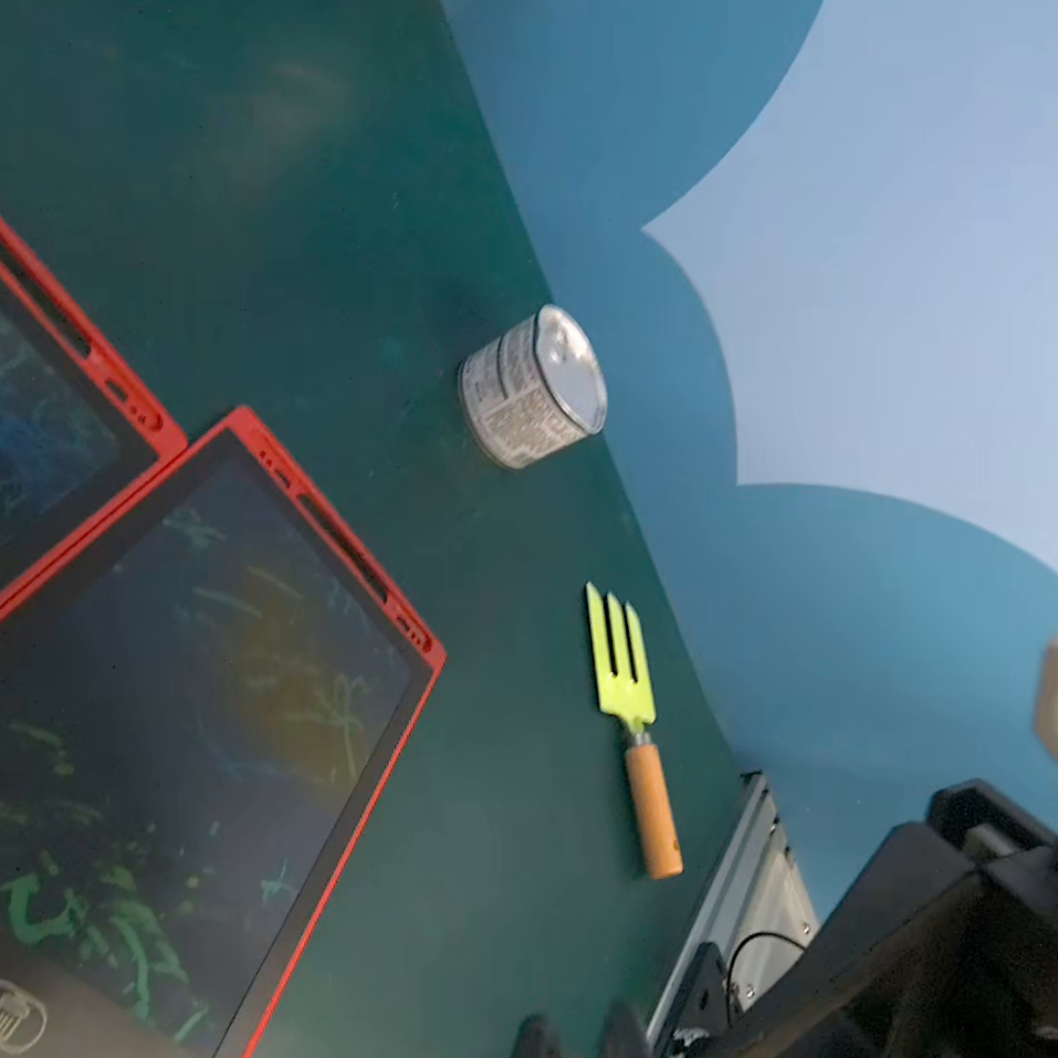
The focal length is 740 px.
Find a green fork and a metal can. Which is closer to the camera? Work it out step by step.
Green fork: at (611, 620), depth ≈ 51.3 cm
Metal can: at (531, 381), depth ≈ 41.5 cm
Comparison: 41.5 < 51.3
Closer: metal can
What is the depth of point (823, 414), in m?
0.566
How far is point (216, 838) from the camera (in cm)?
25.2
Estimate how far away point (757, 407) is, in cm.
58.1
